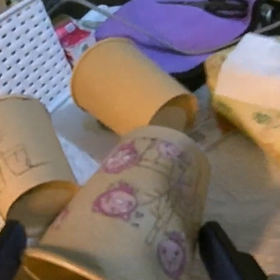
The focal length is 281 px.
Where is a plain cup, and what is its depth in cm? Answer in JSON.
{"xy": [130, 86], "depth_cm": 18.4}
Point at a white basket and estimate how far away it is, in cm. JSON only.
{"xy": [6, 54], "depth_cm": 22.4}
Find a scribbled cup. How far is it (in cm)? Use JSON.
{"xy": [20, 150], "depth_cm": 17.0}
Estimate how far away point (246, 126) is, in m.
0.175
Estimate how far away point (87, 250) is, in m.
0.087
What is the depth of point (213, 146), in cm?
19.6
